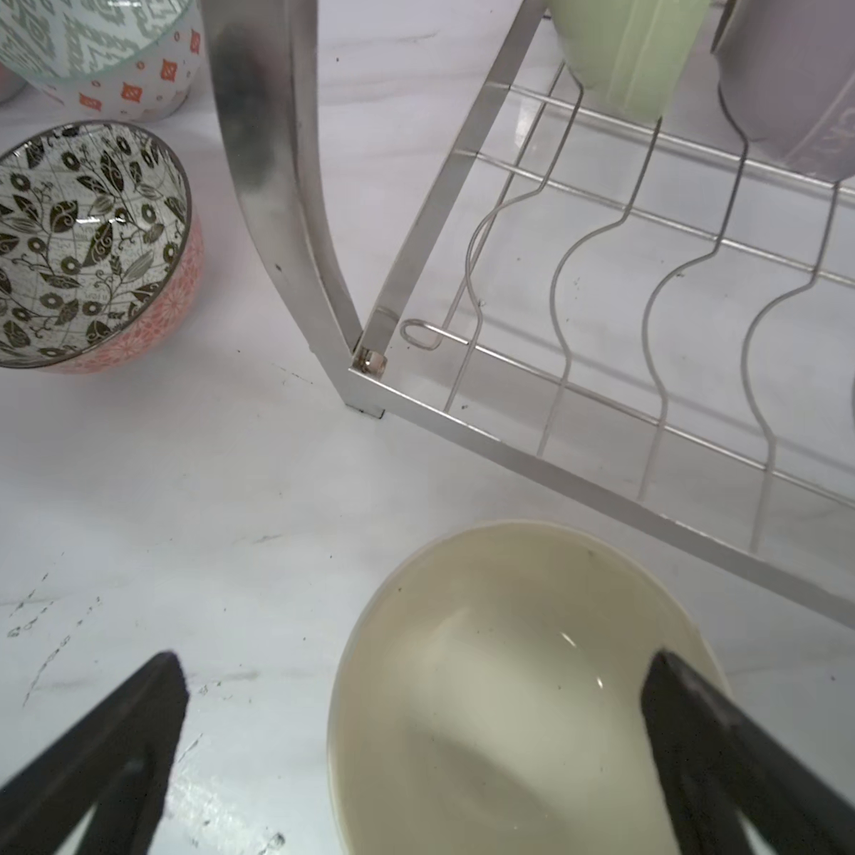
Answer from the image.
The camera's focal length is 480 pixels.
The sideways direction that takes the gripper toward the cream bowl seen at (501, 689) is right.
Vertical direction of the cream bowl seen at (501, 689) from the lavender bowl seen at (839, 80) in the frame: down
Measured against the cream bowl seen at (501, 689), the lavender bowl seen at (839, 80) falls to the right in the image.
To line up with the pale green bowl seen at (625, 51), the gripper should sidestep right.
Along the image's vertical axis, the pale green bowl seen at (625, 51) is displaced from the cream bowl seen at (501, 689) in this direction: up.
